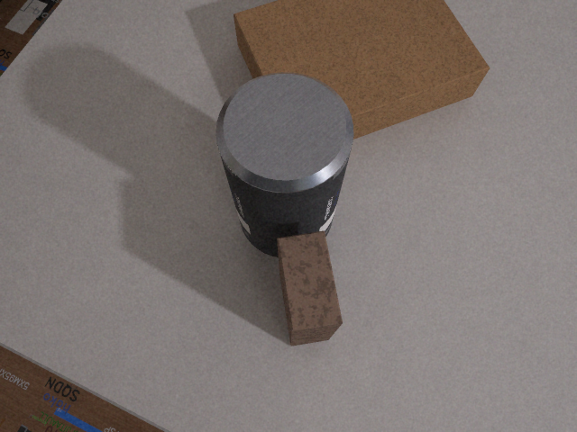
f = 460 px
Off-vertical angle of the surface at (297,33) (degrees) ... 90
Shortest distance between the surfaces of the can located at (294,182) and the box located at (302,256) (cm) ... 1.0
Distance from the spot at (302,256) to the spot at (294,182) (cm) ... 4.3
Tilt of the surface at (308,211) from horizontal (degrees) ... 90
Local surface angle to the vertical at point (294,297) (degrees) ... 90
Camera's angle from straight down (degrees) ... 21
